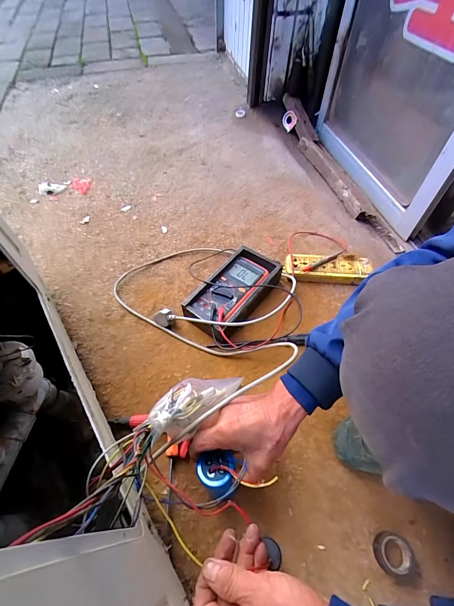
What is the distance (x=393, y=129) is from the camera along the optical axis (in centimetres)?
89.0

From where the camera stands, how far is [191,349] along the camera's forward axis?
1.876 feet

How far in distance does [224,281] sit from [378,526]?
461 mm

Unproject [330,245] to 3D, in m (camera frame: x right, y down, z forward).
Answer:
(0.256, -0.141, 0.743)

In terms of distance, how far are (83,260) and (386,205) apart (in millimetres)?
856

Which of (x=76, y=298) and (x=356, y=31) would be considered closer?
(x=76, y=298)

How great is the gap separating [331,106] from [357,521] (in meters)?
1.248

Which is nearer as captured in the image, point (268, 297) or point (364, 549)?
point (364, 549)

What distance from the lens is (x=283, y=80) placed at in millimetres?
1260

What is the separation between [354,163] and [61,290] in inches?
38.93

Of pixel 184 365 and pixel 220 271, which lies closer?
pixel 184 365

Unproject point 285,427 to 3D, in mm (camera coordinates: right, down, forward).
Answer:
(70, 148, 359)

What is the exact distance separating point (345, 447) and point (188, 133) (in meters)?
1.136

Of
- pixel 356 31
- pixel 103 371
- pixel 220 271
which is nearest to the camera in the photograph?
pixel 103 371

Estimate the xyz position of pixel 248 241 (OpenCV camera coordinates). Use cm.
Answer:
(5.5, -15.3, 75.3)

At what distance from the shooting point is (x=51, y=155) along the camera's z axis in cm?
103.2

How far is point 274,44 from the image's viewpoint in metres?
1.088

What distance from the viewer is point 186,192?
34.70 inches

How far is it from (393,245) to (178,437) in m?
0.792

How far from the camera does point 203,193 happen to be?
2.854 ft

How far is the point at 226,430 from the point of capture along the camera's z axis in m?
0.351

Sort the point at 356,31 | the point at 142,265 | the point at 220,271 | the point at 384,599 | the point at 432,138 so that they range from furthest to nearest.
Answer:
the point at 356,31 → the point at 432,138 → the point at 142,265 → the point at 220,271 → the point at 384,599

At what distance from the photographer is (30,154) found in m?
1.047
